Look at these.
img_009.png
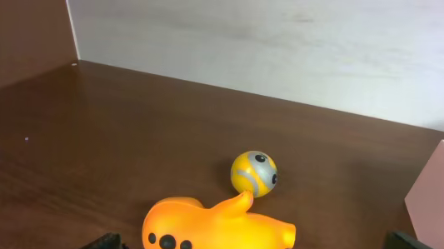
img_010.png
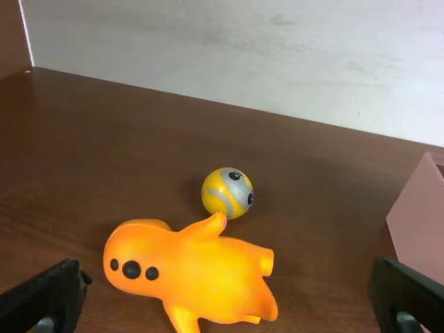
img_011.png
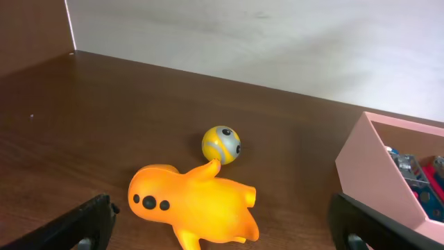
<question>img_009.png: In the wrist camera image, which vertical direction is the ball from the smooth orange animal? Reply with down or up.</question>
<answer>up</answer>
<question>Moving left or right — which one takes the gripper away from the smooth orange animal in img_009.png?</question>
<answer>right</answer>
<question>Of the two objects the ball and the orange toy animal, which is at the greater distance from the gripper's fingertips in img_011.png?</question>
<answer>ball</answer>
